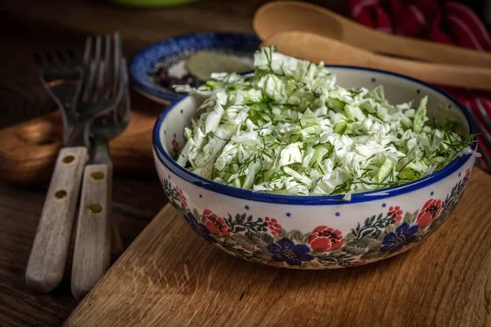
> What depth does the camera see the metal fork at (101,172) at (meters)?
around 0.672 m
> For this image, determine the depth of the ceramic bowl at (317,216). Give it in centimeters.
around 52.6 cm
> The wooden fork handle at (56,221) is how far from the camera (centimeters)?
around 63.1 cm
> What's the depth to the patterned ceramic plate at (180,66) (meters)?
around 0.883 m
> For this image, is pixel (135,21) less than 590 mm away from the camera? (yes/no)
no
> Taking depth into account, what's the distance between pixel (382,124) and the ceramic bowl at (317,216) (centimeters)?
around 9.7 cm
